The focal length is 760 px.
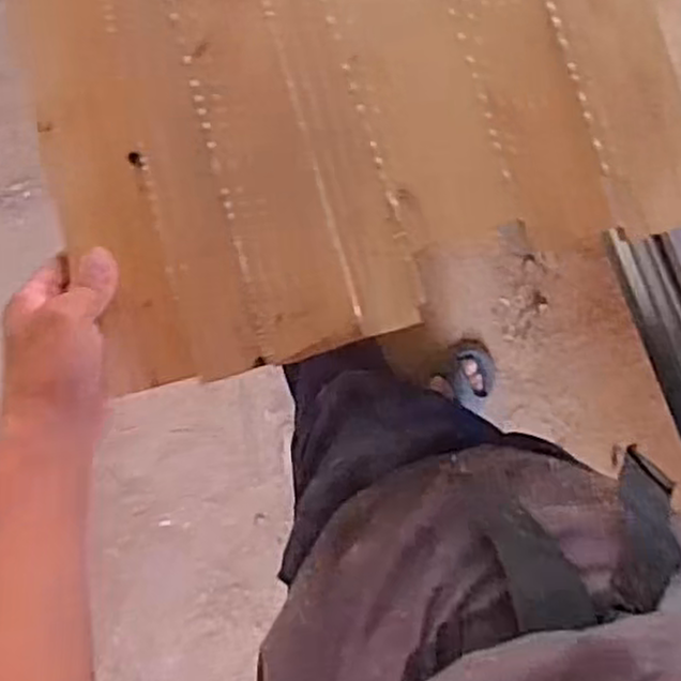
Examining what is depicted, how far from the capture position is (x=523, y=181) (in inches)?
19.81

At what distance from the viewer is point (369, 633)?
452mm

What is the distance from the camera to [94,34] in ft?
1.597

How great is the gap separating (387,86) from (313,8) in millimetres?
76

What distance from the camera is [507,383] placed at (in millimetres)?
1379

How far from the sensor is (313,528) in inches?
26.26

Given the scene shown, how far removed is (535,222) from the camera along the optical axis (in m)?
0.508

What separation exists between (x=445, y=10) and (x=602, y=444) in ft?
3.545

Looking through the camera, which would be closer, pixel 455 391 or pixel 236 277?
pixel 236 277

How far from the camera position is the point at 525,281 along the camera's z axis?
4.532ft

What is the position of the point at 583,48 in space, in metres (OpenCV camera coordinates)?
(0.170, -0.203, 0.489)

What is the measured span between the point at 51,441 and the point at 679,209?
0.419m

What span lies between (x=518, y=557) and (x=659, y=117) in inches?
12.00

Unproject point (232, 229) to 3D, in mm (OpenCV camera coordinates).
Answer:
(-71, -78, 507)

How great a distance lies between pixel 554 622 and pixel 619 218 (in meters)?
0.279

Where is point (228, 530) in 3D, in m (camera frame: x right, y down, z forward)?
(-0.182, 0.293, 1.380)

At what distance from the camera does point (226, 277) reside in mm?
511

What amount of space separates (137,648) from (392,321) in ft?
3.640

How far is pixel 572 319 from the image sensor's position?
4.567 feet
